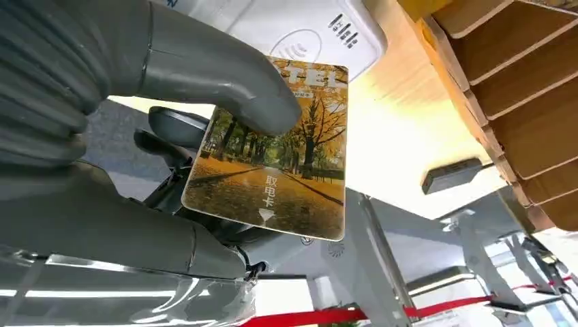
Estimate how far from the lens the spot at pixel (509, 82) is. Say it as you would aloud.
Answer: one hundred fifty-one millimetres
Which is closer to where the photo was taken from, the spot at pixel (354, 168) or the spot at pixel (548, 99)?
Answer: the spot at pixel (548, 99)
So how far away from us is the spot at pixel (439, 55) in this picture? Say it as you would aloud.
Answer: one hundred forty-two millimetres
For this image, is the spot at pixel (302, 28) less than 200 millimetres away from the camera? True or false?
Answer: true
